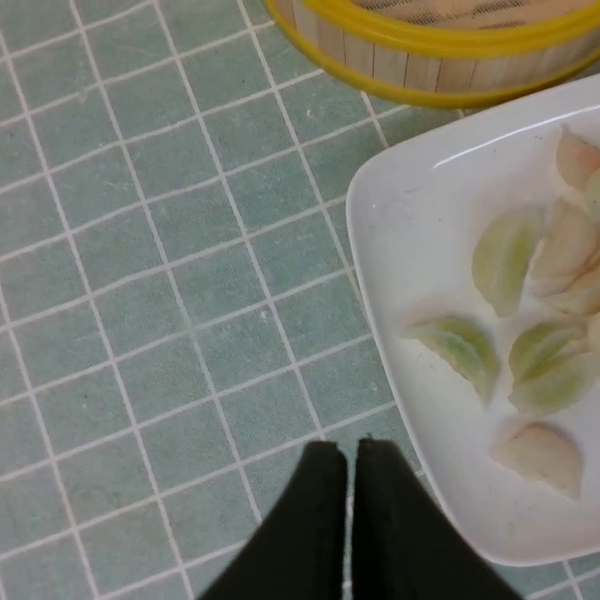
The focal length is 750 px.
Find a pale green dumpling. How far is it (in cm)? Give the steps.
Position in the image: (452, 336)
Opposite edges: (430, 321), (496, 377)
Size in pixels = √((496 - 430)² + (377 - 321)²) = 87 px
Actual size ≈ 4.5 cm
Distance = focal length · actual size / size in pixels = 750 · 4.5 / 87 = 38.8 cm
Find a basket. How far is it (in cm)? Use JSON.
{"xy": [434, 52], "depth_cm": 37.3}
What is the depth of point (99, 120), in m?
0.44
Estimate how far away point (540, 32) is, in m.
0.37
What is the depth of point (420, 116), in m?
0.43
